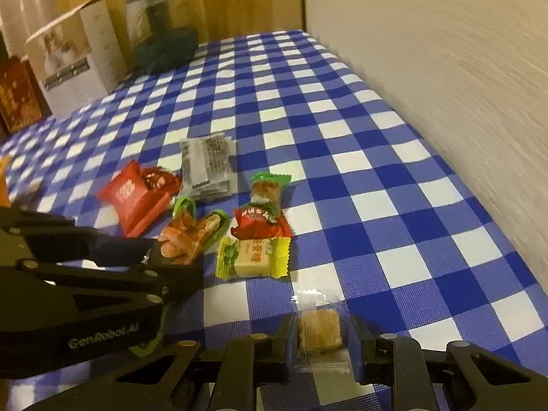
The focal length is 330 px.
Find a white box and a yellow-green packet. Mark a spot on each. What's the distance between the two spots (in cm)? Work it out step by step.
White box: pixel (75, 57), depth ≈ 37.2 cm
Yellow-green packet: pixel (241, 257), depth ≈ 19.3 cm
Difference in the image plane ≈ 49.2 cm
Depth difference = 37.2 - 19.3 = 17.9 cm
Total distance = sqrt(difference in the image plane^2 + depth difference^2) = sqrt(49.2^2 + 17.9^2) = 52.4 cm
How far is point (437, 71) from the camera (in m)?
0.24
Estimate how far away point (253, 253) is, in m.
0.20
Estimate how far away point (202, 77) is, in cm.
43.3
